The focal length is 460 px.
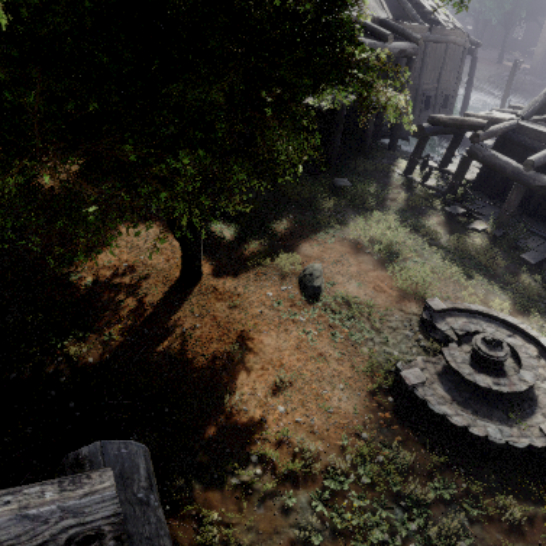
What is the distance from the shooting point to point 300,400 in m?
9.40

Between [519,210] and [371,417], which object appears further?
[519,210]

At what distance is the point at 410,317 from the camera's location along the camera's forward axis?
11.8 metres

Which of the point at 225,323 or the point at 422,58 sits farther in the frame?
the point at 422,58

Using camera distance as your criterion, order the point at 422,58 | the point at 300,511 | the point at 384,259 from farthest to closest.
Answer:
the point at 422,58, the point at 384,259, the point at 300,511

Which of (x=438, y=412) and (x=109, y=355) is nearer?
(x=438, y=412)

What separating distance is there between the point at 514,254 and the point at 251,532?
39.0ft

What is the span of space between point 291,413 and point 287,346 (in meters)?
1.69

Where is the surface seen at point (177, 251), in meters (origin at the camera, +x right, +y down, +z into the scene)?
(-2.55, -0.64, 12.84)

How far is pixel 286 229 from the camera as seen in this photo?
14.3 meters

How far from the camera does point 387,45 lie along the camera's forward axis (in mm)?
17793

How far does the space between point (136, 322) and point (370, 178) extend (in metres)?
11.3

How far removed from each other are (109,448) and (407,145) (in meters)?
27.7

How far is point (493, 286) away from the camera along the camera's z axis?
13.5m

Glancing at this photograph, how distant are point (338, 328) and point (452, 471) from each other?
3.83 m

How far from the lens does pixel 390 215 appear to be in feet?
53.0

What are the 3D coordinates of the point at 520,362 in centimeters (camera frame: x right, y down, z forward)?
(536, 192, 990)

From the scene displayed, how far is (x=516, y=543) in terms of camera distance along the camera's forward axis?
25.1 feet

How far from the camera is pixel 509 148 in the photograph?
16779 mm

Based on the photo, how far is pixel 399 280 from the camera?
1251cm

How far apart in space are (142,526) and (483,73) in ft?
177

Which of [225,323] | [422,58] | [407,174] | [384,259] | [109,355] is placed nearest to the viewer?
[109,355]

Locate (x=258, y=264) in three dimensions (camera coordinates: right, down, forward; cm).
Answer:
(-36, -28, 1278)
